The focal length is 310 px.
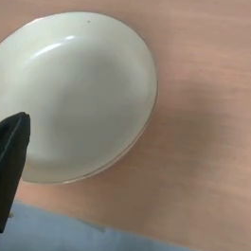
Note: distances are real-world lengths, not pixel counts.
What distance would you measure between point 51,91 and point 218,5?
0.163m

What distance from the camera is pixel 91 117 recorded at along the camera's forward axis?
0.764 ft

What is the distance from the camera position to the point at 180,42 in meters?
0.259

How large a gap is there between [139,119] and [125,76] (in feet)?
0.136

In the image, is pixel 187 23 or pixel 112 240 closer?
pixel 187 23

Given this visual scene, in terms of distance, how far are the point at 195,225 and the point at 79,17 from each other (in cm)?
17.3

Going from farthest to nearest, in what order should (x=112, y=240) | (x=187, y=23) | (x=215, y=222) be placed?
(x=112, y=240) → (x=187, y=23) → (x=215, y=222)

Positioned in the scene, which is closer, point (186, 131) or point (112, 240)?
point (186, 131)

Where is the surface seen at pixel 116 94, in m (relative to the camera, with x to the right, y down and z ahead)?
(-0.006, -0.024, 0.240)

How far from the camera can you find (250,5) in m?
0.271

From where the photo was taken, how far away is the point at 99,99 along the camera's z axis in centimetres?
23.9

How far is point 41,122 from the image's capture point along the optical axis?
235 millimetres

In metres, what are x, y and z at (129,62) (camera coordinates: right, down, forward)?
(0.003, -0.050, 0.251)

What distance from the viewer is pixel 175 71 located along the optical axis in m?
0.246

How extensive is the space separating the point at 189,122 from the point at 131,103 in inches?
1.77

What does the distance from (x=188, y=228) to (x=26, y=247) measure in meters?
0.909

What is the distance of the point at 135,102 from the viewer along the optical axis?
0.773ft

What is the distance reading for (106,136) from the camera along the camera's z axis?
0.225 m

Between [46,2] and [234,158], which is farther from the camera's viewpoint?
[46,2]

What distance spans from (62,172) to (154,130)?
0.234 ft

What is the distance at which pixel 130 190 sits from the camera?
0.207 metres

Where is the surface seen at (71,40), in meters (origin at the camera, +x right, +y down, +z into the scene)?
(-0.044, -0.069, 0.255)

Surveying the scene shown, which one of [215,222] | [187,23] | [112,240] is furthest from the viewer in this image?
[112,240]
